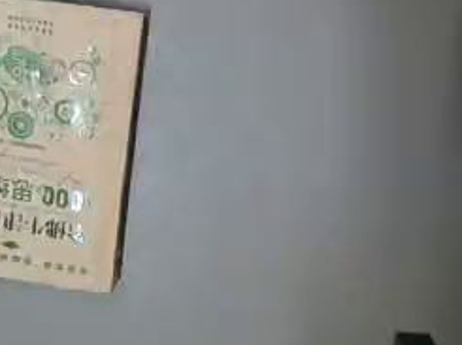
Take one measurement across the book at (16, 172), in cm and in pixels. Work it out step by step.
Physical span ≈ 22.9 cm
Edges: (6, 278), (34, 1)
Span in the image = √((34 - 6)² + (278 - 1)²) = 278 px
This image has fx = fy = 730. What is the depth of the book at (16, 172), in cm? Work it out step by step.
Distance from the camera = focal length × physical span / span in the image = 730 × 22.9 / 278 = 60.1 cm
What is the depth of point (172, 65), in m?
0.572
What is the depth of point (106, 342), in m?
0.626
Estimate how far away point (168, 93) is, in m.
0.577
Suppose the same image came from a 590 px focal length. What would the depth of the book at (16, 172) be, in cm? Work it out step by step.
Distance from the camera = focal length × physical span / span in the image = 590 × 22.9 / 278 = 48.6 cm
